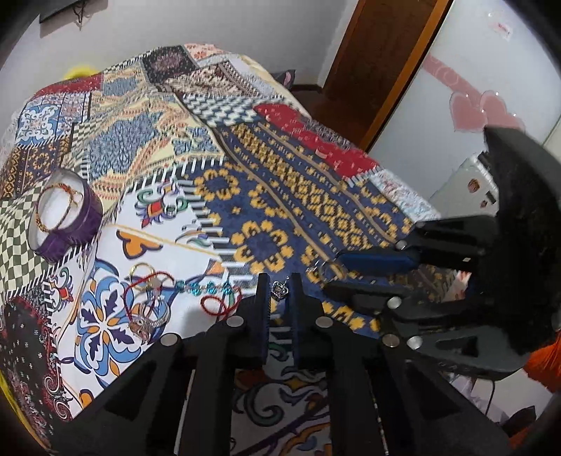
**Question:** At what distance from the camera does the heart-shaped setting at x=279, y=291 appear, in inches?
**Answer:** 4.9 in or so.

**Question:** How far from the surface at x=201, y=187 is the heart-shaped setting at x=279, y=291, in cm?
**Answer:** It comes to 11.2 cm.

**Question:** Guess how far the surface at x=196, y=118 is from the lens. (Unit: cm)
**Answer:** The camera is 25.2 cm from the surface at x=196, y=118.

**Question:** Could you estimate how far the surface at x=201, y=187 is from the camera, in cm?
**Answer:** 17.6 cm.

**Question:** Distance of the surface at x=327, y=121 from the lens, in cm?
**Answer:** Somewhere near 163.5 cm.

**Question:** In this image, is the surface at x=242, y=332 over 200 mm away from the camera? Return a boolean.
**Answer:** false

